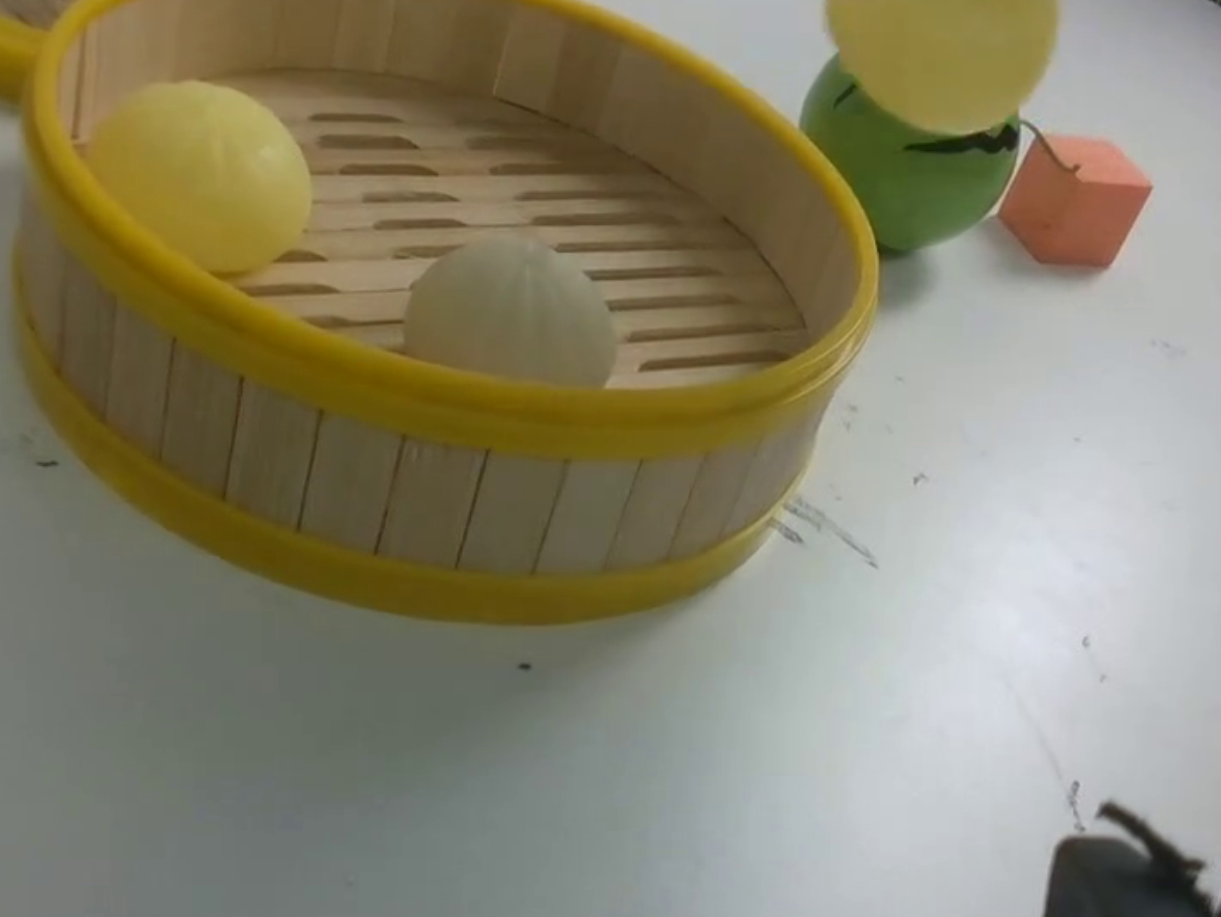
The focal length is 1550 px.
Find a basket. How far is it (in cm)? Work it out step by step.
Position in the image: (420, 487)
Opposite edges: (30, 181), (828, 398)
Size in pixels = √((828 − 30)² + (398 − 181)²) = 827 px
True size ≈ 18.8 cm
Depth = focal length × true size ÷ size in pixels = 1550 × 18.8 ÷ 827 = 35.2 cm
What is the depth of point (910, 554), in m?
0.426
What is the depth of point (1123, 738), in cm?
39.2
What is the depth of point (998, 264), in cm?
58.0
